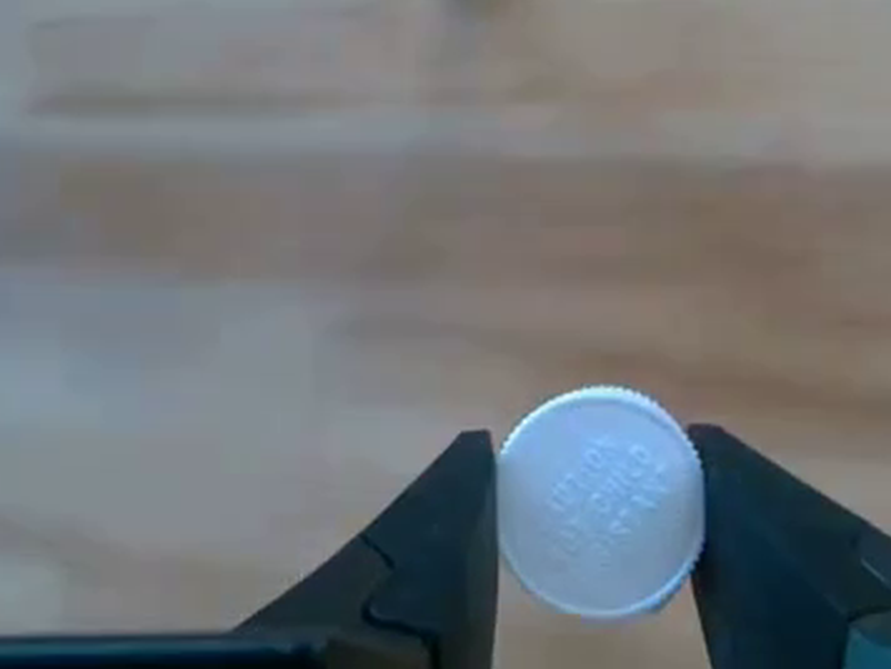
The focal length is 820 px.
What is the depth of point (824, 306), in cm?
18.2
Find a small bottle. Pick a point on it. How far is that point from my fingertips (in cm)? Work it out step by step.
Where the fingertips would meet: pixel (593, 465), depth ≈ 10.9 cm
Small bottle: pixel (601, 502), depth ≈ 9.8 cm
Forward = object depth - fingertip depth = 9.8 - 10.9 = -1.1 cm
Right of the fingertips ≈ 0.0 cm
Down from the fingertips ≈ 0.3 cm
Total distance = sqrt(forward^2 + right^2 + down^2) = sqrt((-1.1)^2 + 0.0^2 + 0.3^2) = 1.1 cm
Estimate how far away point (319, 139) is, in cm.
20.8
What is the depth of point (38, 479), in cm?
23.3
